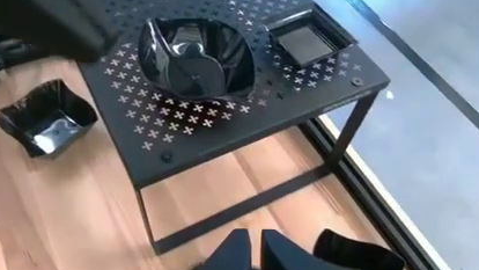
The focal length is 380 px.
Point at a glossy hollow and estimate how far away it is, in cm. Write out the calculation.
Location: (197, 63)
Edge pixels: (139, 59), (252, 59)
Apparent span = 252 - 139 = 113 px
True span ≈ 8.4 cm
Distance from the camera = focal length × true span / apparent span = 380 × 8.4 / 113 = 28.2 cm
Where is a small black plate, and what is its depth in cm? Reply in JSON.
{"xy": [304, 29], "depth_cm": 32.9}
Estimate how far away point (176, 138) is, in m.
0.267
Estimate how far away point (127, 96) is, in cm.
28.2
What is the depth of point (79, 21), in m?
0.100
